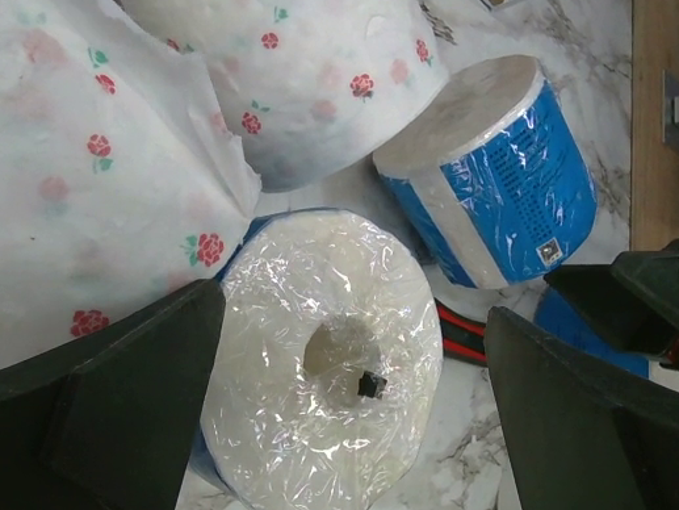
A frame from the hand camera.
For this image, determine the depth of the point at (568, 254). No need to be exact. roughly 29 centimetres
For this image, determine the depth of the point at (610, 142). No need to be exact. roughly 58 centimetres
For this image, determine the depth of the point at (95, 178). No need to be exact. roughly 12 centimetres
